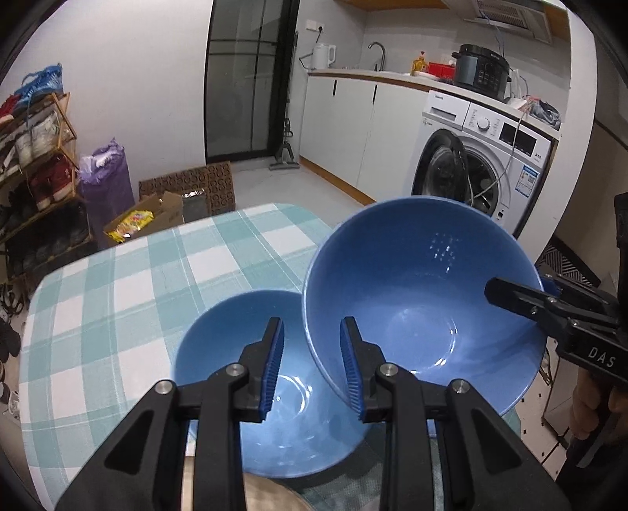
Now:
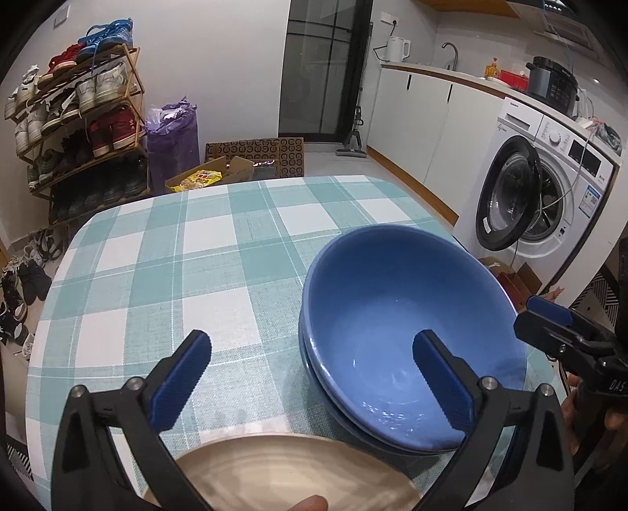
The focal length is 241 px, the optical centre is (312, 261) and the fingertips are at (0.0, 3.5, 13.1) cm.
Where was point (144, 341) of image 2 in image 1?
[97, 391]
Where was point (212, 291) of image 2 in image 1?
[138, 344]
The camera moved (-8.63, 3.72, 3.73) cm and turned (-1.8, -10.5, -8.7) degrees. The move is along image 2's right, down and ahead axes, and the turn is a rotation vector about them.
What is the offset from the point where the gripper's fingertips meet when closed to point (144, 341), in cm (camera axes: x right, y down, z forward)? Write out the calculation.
In image 1: (97, 391)
Lens distortion: too large to triangulate
Estimated depth ≈ 19.4 cm
Right of the camera ≈ -17.3 cm
Down from the camera ≈ 8.3 cm
Offset = (right, down, depth) - fingertips = (-17.3, 8.3, 19.4) - (0.0, 3.5, 13.1) = (-17.3, 4.8, 6.3) cm
Between the fingers? no
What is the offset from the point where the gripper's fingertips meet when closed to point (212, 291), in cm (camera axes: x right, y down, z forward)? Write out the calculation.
In image 1: (138, 344)
Lens distortion: too large to triangulate
Estimated depth ≈ 25.5 cm
Right of the camera ≈ -11.3 cm
Down from the camera ≈ 3.4 cm
Offset = (right, down, depth) - fingertips = (-11.3, 3.4, 25.5) - (0.0, 3.5, 13.1) = (-11.3, -0.1, 12.4) cm
Between the fingers? no
